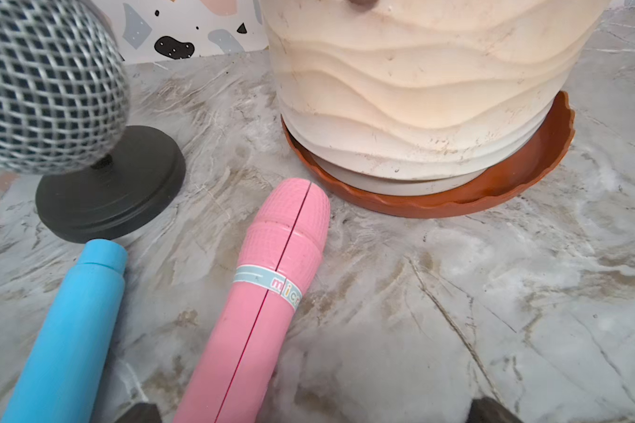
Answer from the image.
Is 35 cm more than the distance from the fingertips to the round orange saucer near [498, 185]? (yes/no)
yes
